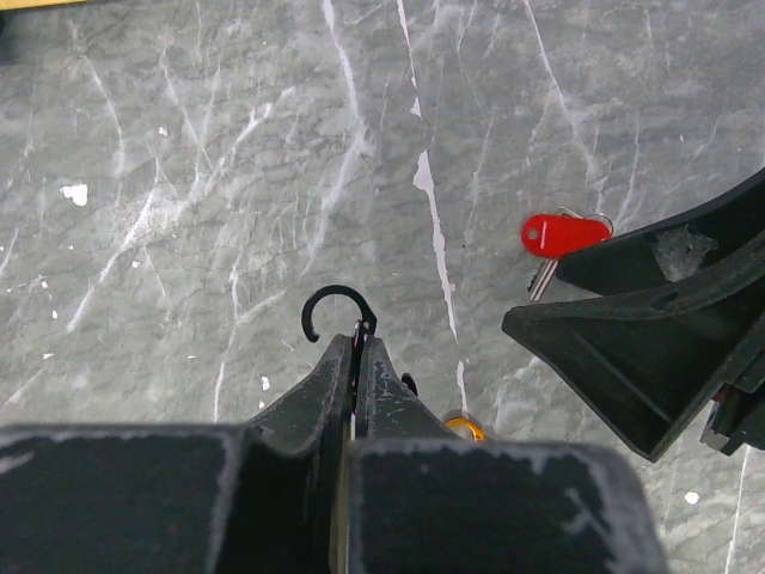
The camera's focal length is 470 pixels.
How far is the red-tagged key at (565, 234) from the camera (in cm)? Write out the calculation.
Real size ≈ 2.2 cm
Endpoints: (565, 213), (565, 254)
Size in the image = 254 - 213 = 41 px
Distance from the camera = focal length · real size / size in the image = 470 · 2.2 / 41 = 25.2 cm
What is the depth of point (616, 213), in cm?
25.7
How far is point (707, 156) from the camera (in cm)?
26.2
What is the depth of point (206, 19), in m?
0.244
